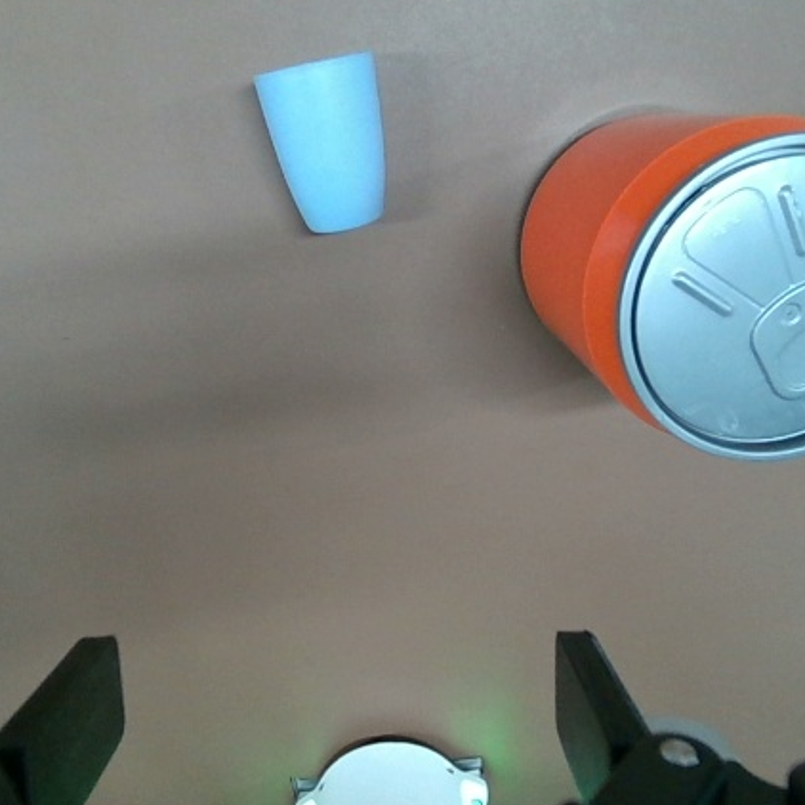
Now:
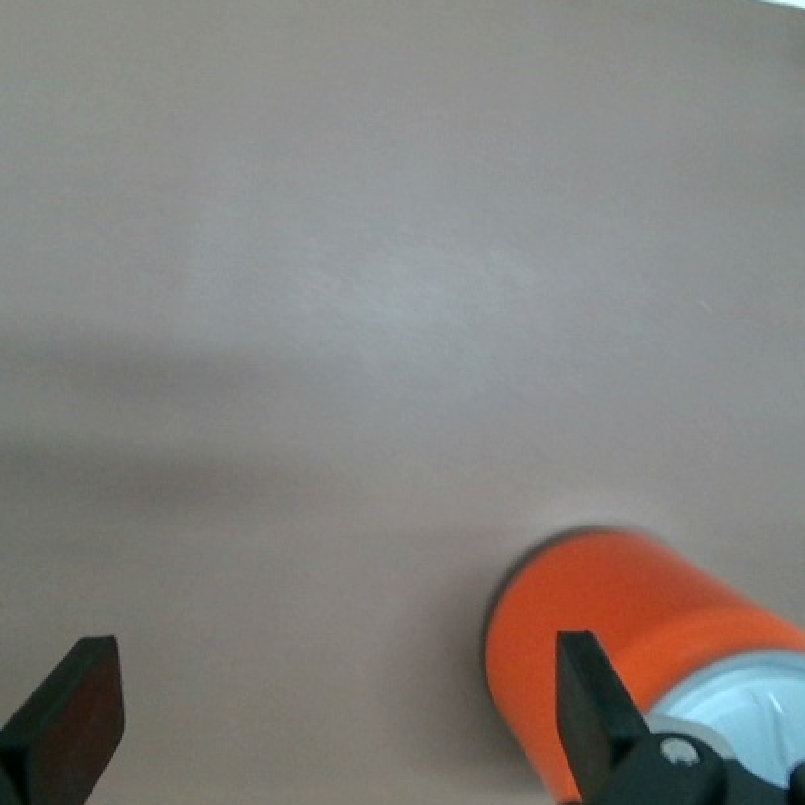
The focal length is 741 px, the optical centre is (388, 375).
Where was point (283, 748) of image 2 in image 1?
[352, 407]
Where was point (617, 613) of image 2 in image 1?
[616, 168]
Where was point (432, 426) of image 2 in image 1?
[408, 52]
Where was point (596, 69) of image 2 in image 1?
out of view
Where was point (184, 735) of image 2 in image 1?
[260, 413]
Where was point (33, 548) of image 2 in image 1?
[72, 276]
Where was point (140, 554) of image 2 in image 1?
[166, 258]
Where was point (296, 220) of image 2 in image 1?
out of view
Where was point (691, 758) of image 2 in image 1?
on the gripper
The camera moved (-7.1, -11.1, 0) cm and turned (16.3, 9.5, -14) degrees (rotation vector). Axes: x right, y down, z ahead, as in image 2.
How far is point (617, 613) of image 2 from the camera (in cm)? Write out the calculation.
Same point in image 1: (616, 168)
Lens distortion: small
Without the rotation = (616, 168) rotated by (-16.3, -9.5, 14) degrees = (498, 428)
Shift in y = 428 − 613 = -185 px
Pixels from centre = 428 − 375 = 53 px
Depth = (focal length × move down − pixels from centre × move ahead) / shift = (741 × (-11.1) − 53 × 0) / (-185) = (-8225.1 − 0) / (-185) = -8225.1 / (-185) = 44.5 cm
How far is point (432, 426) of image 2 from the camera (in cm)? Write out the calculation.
Same point in image 1: (408, 52)
Lens distortion: small
Without the rotation = (408, 52) rotated by (-16.3, -9.5, 14) degrees = (336, 277)
Shift in y = 277 − 426 = -149 px
Pixels from centre = 277 − 375 = -98 px
Depth = (focal length × move down − pixels from centre × move ahead) / shift = (741 × (-11.1) − (-98) × 0) / (-149) = (-8225.1 − 0) / (-149) = -8225.1 / (-149) = 55.2 cm
